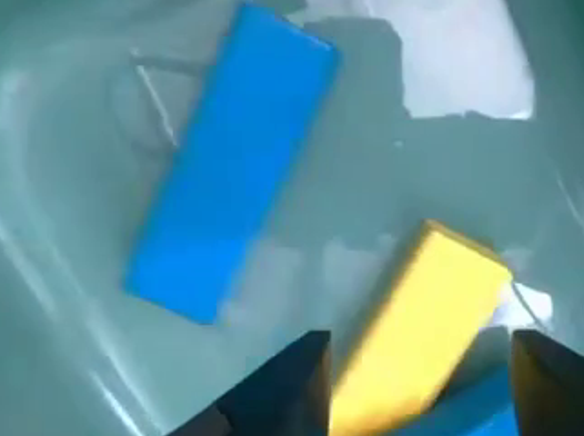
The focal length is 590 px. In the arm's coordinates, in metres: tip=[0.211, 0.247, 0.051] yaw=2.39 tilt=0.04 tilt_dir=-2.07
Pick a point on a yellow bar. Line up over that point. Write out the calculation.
Yellow bar: pixel (417, 340)
Where the gripper would land: (409, 268)
Error right in the image ≈ 0.003 m
Error up in the image ≈ -0.019 m
Image right, in the arm's axes = (cos(yaw), sin(yaw)) = (cos(2.39), sin(2.39)) = (-0.731, 0.683)
Image up, in the arm's axes = (-sin(yaw), cos(yaw)) = (-0.683, -0.731)
Move = error right × image right + error up × image up = 0.003 × (-0.731, 0.683) + (-0.019) × (-0.683, -0.731) = (0.011, 0.016) m
New position = tip + move = (0.211, 0.247) + (0.011, 0.016) = (0.222, 0.263) m
Length of the move = √(0.011² + 0.016²) = 0.019 m
Lined up to begin with (within 0.02 m)? 0.019 < 0.02, so yes
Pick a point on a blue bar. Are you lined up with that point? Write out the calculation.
Blue bar: pixel (231, 188)
Where the gripper would land: (409, 268)
Error right in the image ≈ -0.042 m
Error up in the image ≈ 0.022 m
Image right, in the arm's axes = (cos(yaw), sin(yaw)) = (cos(2.39), sin(2.39)) = (-0.731, 0.683)
Image up, in the arm's axes = (-sin(yaw), cos(yaw)) = (-0.683, -0.731)
Move = error right × image right + error up × image up = -0.042 × (-0.731, 0.683) + 0.022 × (-0.683, -0.731) = (0.016, -0.045) m
New position = tip + move = (0.211, 0.247) + (0.016, -0.045) = (0.227, 0.202) m
Length of the move = √(0.016² + (-0.045)²) = 0.048 m
Lined up (within 0.02 m)? 0.048 ≥ 0.02, so no
